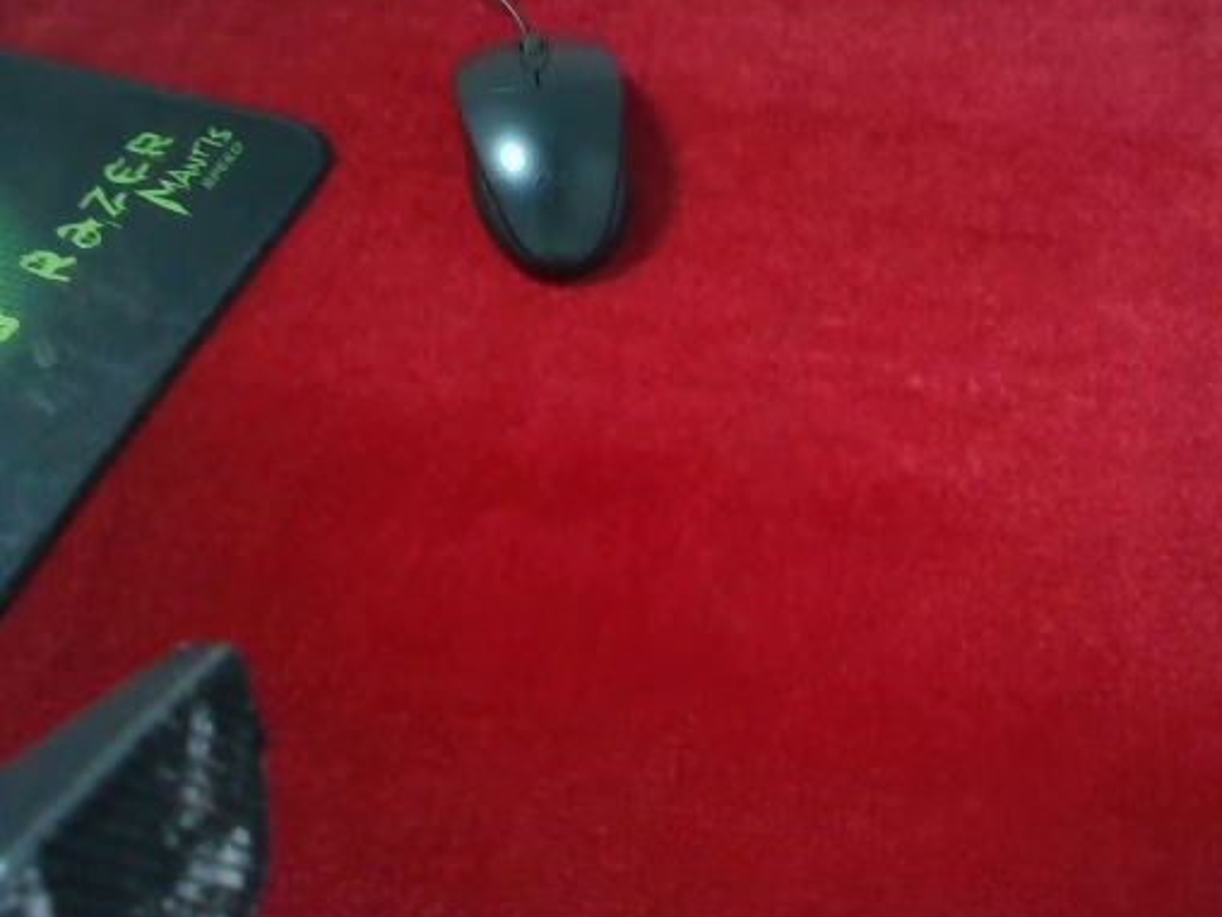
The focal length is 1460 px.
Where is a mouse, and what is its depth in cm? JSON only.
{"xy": [542, 99], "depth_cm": 48.5}
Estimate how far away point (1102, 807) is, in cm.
37.2
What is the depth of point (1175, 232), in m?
0.508
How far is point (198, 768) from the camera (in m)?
0.109
